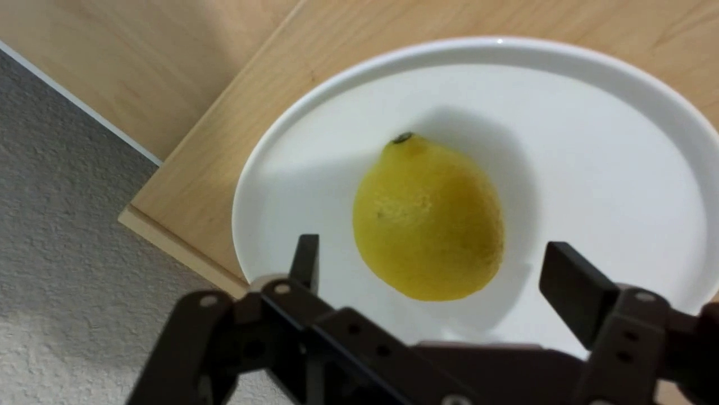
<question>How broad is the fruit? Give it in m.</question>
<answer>0.074</answer>
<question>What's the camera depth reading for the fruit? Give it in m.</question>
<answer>0.173</answer>
